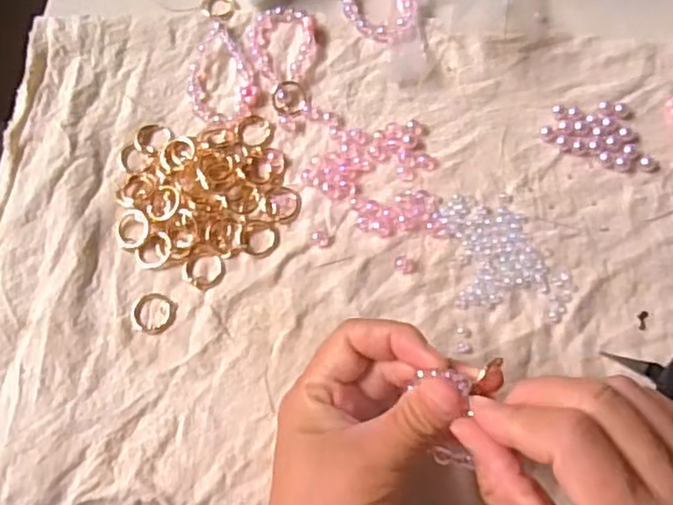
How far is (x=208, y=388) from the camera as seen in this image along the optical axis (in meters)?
0.370

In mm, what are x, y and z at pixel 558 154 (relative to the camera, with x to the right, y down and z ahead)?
(138, -62, 406)

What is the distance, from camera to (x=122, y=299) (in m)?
0.382

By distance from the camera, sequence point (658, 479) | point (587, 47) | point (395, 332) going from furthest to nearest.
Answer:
point (587, 47)
point (395, 332)
point (658, 479)

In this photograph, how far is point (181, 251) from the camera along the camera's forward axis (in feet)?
1.277

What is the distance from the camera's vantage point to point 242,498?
0.356m

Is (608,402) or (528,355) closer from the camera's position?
(608,402)

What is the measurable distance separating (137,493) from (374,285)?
167 millimetres

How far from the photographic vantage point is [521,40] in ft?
1.397

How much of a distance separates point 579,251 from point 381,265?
0.382 ft

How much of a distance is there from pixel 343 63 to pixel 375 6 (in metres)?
0.053

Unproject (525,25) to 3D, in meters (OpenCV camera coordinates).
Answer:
(0.127, -0.153, 0.429)

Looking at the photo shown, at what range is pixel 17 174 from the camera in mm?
399

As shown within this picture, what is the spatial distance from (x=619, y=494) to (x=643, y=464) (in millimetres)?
17

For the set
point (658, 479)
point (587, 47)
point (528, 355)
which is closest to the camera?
point (658, 479)

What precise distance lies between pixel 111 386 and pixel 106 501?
0.191ft

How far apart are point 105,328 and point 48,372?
0.037 metres

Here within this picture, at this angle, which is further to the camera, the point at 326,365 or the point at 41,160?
the point at 41,160

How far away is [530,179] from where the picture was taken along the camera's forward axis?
1.319 ft

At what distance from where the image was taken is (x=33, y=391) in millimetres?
365

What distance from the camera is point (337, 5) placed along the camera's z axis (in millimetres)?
433

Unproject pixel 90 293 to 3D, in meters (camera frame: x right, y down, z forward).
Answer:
(-0.142, 0.022, 0.383)
